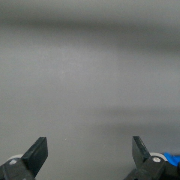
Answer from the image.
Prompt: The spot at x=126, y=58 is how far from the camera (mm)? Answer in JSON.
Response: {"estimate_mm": 551}

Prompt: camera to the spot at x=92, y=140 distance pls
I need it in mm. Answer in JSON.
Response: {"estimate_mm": 588}

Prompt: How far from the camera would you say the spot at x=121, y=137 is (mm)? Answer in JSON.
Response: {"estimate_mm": 581}

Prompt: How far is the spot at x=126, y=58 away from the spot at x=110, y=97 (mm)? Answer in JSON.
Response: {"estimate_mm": 163}

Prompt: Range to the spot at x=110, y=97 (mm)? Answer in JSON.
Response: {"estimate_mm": 569}

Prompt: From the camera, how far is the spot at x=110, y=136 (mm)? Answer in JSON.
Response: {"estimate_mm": 583}

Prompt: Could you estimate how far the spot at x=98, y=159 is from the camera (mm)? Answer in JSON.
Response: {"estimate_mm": 593}

